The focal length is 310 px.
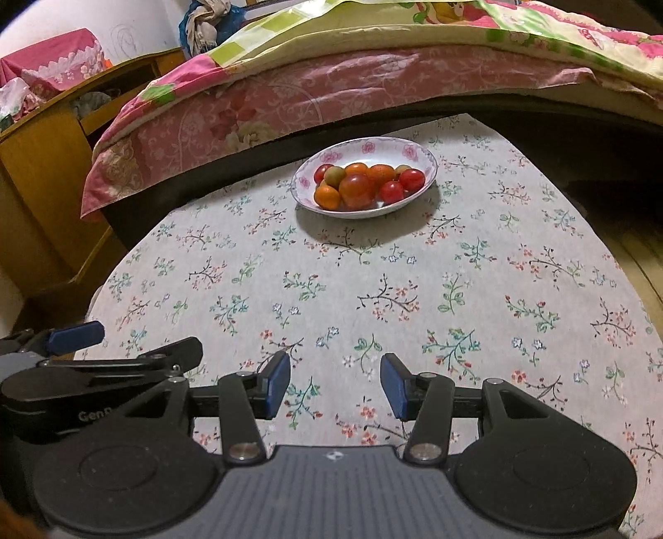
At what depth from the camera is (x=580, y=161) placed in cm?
45.7

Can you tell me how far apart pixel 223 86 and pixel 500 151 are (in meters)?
0.434

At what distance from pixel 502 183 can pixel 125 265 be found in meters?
0.544

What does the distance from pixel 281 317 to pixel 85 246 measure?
0.882 meters

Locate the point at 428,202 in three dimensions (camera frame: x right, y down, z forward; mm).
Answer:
(110, -100, 342)

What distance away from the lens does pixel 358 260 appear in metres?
0.311

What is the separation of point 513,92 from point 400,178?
30.9 cm

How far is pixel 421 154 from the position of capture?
36.4cm

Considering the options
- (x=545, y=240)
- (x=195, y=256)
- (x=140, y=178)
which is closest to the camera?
(x=545, y=240)

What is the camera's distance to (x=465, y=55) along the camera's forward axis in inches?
13.73

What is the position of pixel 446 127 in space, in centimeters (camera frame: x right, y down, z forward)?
(17.6, -25.3, 41.5)

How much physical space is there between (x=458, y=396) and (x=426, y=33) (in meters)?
0.497

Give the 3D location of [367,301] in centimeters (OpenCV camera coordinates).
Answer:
(3.0, 1.2, 27.6)

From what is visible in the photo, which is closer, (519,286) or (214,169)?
(519,286)

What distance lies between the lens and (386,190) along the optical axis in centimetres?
32.6

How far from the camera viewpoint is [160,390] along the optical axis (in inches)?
3.06

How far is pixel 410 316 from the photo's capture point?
256 mm

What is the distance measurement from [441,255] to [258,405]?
245 mm

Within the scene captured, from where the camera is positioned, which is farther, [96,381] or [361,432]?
[361,432]

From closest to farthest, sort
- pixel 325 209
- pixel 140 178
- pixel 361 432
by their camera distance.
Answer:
pixel 361 432 < pixel 325 209 < pixel 140 178

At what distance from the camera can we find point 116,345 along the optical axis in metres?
0.304

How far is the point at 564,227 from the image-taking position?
0.890 feet

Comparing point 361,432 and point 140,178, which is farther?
point 140,178
